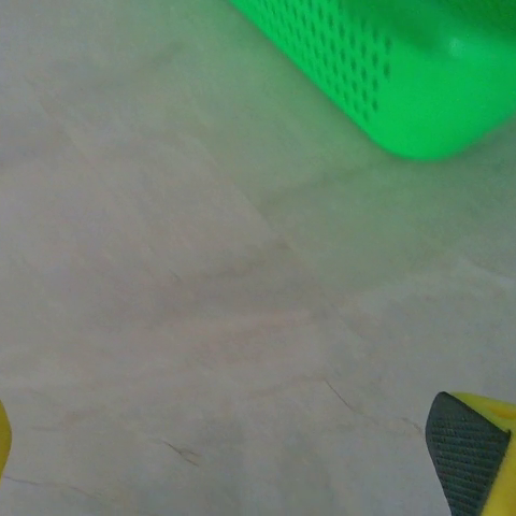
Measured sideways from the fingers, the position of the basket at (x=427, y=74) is 83 millimetres to the right.
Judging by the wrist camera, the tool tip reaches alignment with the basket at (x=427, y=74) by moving up.
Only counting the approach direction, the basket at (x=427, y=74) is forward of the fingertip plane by 112 millimetres.
